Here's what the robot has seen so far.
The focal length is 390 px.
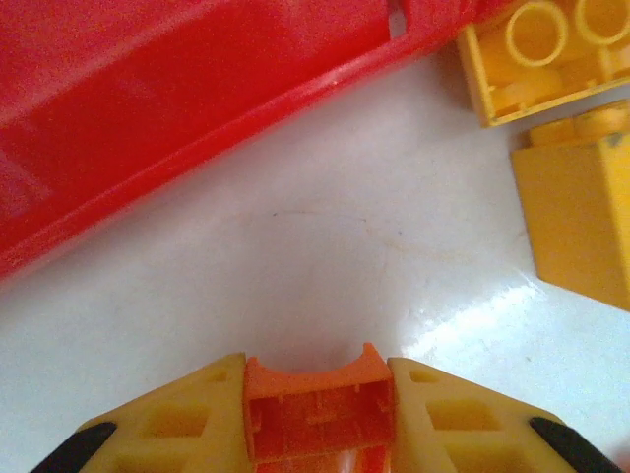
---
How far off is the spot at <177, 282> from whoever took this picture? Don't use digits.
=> ten centimetres
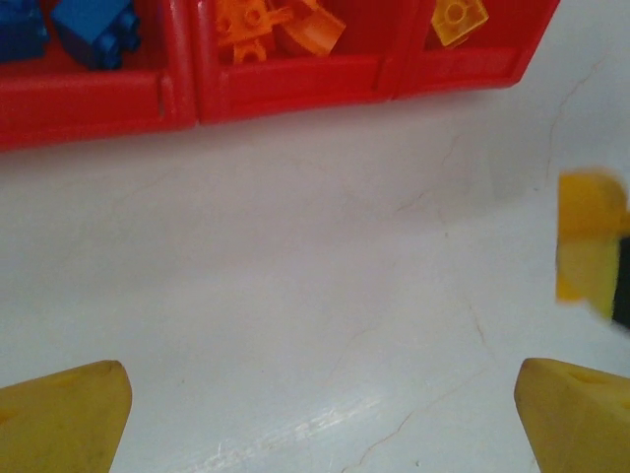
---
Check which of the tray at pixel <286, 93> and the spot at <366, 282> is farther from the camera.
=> the spot at <366, 282>
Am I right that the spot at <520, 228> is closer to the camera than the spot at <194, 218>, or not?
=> no
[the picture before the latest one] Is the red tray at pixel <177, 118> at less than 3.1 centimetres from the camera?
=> no
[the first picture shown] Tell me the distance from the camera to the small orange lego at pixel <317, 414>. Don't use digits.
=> eight centimetres
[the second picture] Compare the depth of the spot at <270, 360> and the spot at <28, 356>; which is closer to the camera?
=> the spot at <28, 356>
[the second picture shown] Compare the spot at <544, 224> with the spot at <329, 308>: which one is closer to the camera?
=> the spot at <329, 308>
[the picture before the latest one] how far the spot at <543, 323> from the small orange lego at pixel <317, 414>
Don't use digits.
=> eight centimetres
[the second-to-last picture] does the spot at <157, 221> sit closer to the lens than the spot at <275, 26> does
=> no
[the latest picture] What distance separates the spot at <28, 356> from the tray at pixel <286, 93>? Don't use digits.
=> seventeen centimetres
